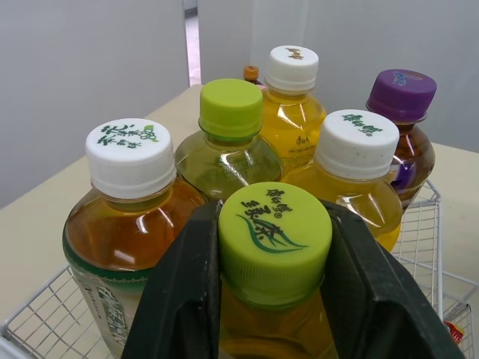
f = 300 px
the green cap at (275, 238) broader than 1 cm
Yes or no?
Yes
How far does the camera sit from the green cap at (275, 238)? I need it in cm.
About 7.4 cm
